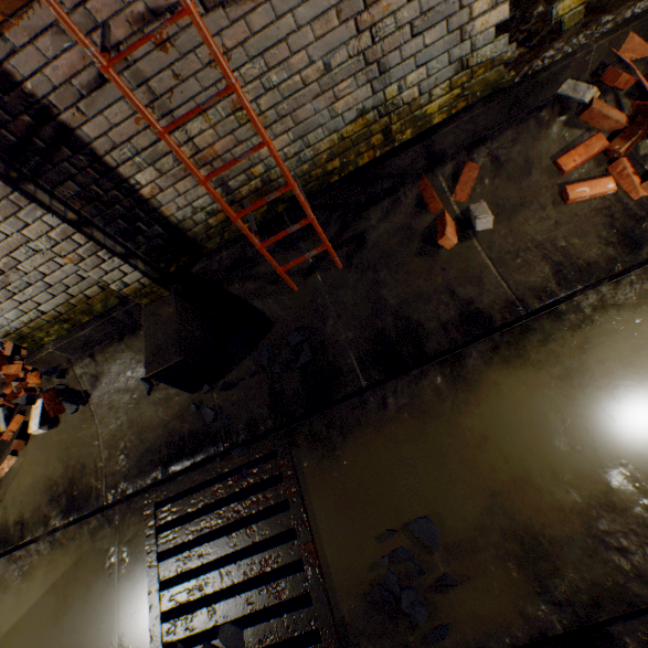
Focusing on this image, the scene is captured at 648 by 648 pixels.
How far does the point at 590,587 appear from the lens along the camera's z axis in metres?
1.86

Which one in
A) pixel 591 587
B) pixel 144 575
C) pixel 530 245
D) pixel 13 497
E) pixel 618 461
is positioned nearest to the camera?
pixel 591 587

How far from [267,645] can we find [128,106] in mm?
3434

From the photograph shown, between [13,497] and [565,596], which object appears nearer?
[565,596]

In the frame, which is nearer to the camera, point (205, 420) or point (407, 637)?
point (407, 637)

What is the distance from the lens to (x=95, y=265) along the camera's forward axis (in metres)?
2.58

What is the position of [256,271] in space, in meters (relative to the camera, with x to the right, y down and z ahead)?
(-0.59, -0.46, 3.11)

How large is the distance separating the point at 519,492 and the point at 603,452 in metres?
0.55

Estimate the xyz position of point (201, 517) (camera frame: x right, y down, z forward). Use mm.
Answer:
(-975, 1542, 2807)

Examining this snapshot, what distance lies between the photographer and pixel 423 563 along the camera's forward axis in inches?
85.7

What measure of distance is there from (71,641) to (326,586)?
223 cm

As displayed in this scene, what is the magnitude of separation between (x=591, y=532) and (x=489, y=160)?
2602mm

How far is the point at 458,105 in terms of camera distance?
105 inches

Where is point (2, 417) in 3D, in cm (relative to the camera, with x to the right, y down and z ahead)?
(-352, 103, 392)

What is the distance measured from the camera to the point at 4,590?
10.6 ft

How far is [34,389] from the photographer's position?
12.5ft

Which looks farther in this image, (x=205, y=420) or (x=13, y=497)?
(x=13, y=497)

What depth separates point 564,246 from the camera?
254cm

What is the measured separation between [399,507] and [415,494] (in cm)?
14

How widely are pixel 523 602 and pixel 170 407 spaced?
2916 millimetres

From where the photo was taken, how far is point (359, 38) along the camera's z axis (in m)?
2.11

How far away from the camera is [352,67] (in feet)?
7.33

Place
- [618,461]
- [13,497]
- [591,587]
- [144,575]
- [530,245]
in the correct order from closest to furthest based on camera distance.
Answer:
1. [591,587]
2. [618,461]
3. [530,245]
4. [144,575]
5. [13,497]
